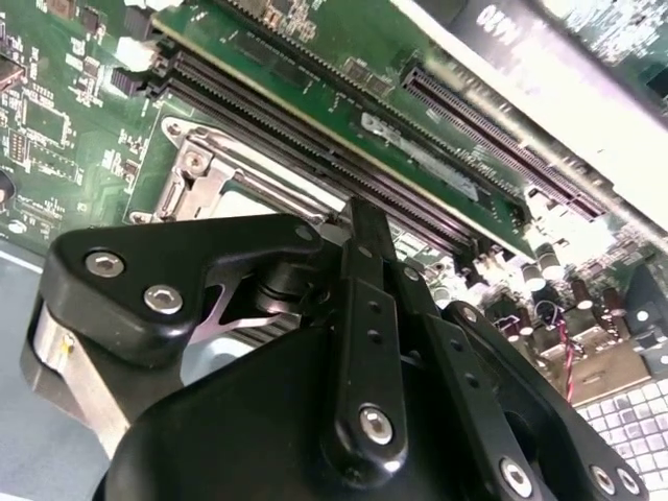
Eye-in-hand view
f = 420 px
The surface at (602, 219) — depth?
16.1 cm
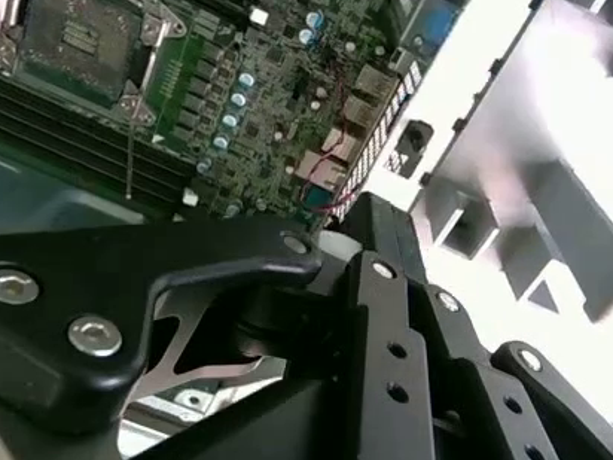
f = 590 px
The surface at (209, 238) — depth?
10.3 cm
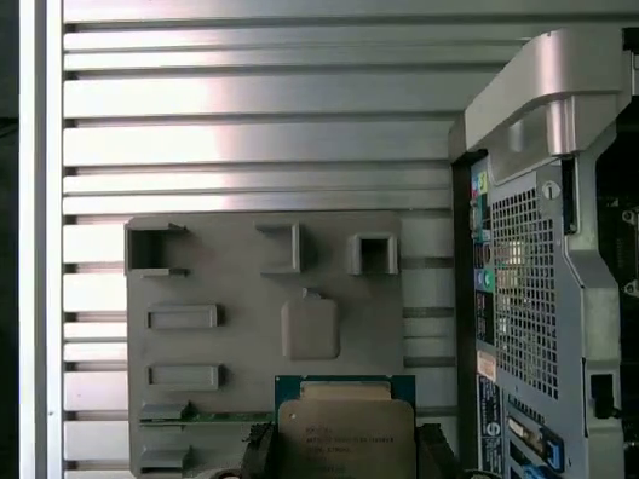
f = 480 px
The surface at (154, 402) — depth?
37.3 cm
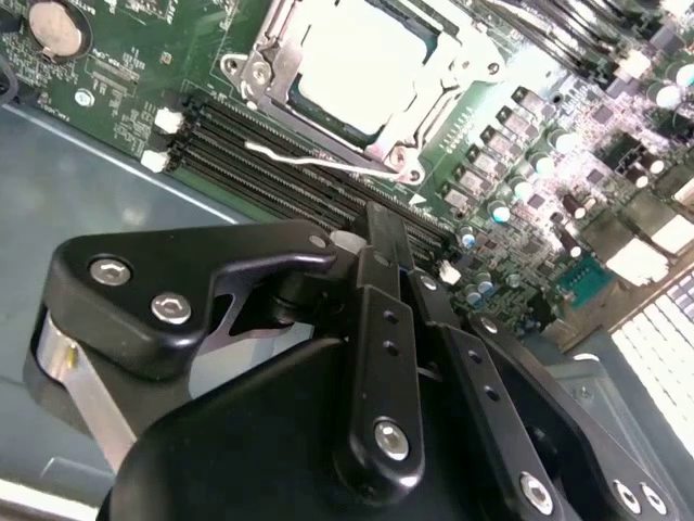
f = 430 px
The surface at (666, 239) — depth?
18.6 cm
